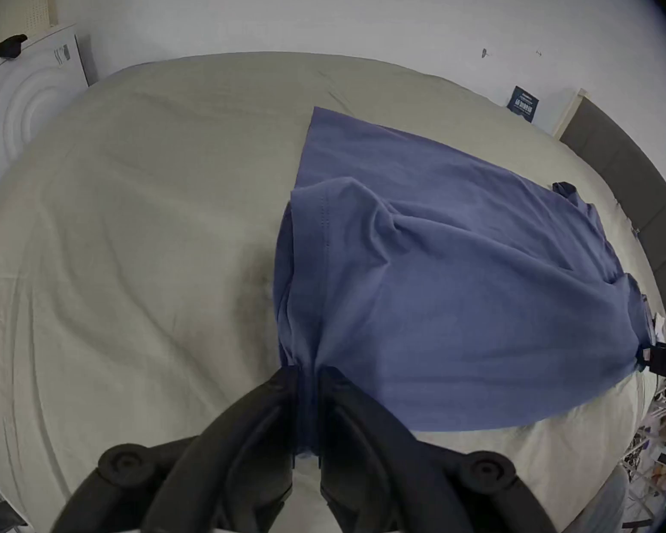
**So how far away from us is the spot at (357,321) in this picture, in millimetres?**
138 mm

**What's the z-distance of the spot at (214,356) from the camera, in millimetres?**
119 mm

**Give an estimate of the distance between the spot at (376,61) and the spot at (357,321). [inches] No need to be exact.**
35 in

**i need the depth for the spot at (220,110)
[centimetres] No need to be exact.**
26 cm

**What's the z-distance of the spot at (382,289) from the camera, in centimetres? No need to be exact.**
16 cm

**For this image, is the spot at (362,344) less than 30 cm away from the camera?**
yep

